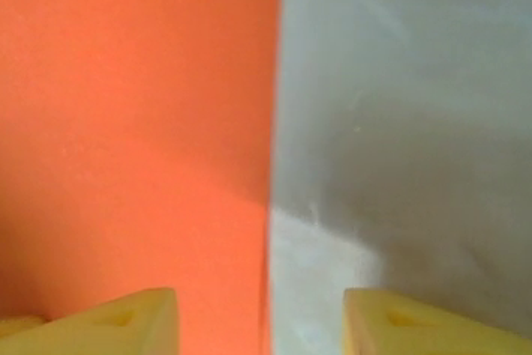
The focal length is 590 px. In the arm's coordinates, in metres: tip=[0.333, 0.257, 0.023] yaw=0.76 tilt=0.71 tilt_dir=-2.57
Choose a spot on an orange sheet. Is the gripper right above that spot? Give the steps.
Orange sheet: at (99, 27)
Spot straight below the gripper: (315, 272)
Offset right in the picture: about -0.041 m
Offset up in the picture: about 0.041 m
Picture right, in the arm's axes = (cos(yaw), sin(yaw)) = (cos(0.76), sin(0.76)) = (0.725, 0.689)
Picture up, in the arm's axes = (-sin(yaw), cos(yaw)) = (-0.689, 0.725)
Move = offset right * picture right + offset up * picture up = -0.041 * (0.725, 0.689) + 0.041 * (-0.689, 0.725) = (-0.058, 0.001) m
Target = tip + move = (0.333, 0.257) + (-0.058, 0.001) = (0.275, 0.258) m
Length of the move = sqrt((-0.058)^2 + 0.001^2) = 0.058 m
Lined up (within 0.02 m)? 0.058 >= 0.02, so no
